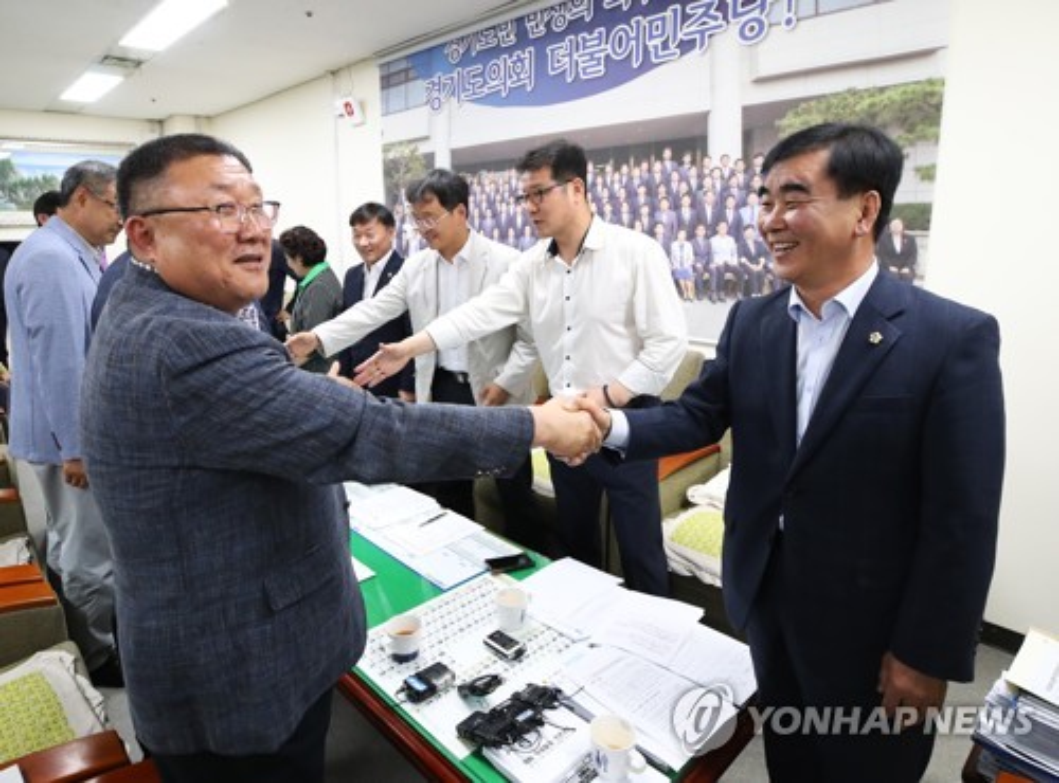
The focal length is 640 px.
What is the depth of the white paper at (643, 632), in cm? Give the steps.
Endpoints: (612, 607), (694, 635)
Real span ≈ 20.4 cm
Span in pixels = sqrt((694 - 612)^2 + (635 - 607)^2) = 87 px
Depth = focal length * real span / span in pixels = 640 * 20.4 / 87 = 150.1 cm
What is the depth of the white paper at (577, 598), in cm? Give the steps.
Endpoints: (522, 581), (604, 623)
Real span ≈ 23.8 cm
Span in pixels = sqrt((604 - 522)^2 + (623 - 581)^2) = 92 px
Depth = focal length * real span / span in pixels = 640 * 23.8 / 92 = 165.6 cm
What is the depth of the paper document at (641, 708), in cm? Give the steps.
Endpoints: (564, 660), (689, 756)
Real span ≈ 32.1 cm
Span in pixels = sqrt((689 - 564)^2 + (756 - 660)^2) = 158 px
Depth = focal length * real span / span in pixels = 640 * 32.1 / 158 = 130.0 cm
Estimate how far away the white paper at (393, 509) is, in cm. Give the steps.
Endpoints: (348, 506), (441, 509)
Real span ≈ 32.6 cm
Span in pixels = sqrt((441 - 348)^2 + (509 - 506)^2) = 93 px
Depth = focal length * real span / span in pixels = 640 * 32.6 / 93 = 224.3 cm
